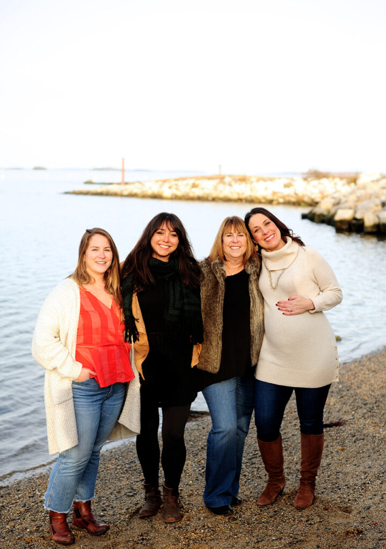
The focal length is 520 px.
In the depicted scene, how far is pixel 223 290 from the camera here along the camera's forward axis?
10.5ft

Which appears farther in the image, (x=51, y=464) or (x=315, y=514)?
(x=51, y=464)

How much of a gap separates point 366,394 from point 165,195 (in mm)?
48524

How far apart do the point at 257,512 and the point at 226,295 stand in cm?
144

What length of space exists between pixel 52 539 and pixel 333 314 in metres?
8.83

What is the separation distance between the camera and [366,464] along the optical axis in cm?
400

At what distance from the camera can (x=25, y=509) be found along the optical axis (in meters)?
3.78

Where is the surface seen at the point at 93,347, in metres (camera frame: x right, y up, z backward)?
(-0.57, -0.42, -2.97)

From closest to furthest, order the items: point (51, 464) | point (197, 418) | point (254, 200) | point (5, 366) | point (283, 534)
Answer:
point (283, 534)
point (51, 464)
point (197, 418)
point (5, 366)
point (254, 200)

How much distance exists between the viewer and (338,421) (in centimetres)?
509

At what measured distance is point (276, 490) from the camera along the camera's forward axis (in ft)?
11.4

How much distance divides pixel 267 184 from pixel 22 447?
45562mm

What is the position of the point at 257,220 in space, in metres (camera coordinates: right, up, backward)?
(0.41, 0.35, -3.33)

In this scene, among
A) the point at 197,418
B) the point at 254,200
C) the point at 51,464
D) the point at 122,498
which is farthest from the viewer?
the point at 254,200

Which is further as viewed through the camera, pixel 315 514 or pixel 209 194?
pixel 209 194

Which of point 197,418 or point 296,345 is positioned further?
point 197,418

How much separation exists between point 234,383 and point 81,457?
39.7 inches

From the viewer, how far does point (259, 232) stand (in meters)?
3.32

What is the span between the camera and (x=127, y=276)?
3.15m

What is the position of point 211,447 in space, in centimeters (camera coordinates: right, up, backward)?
(12, -110, -329)

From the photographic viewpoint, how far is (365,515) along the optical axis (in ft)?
10.5

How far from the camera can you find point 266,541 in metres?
3.05

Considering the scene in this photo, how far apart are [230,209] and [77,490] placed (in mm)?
38110
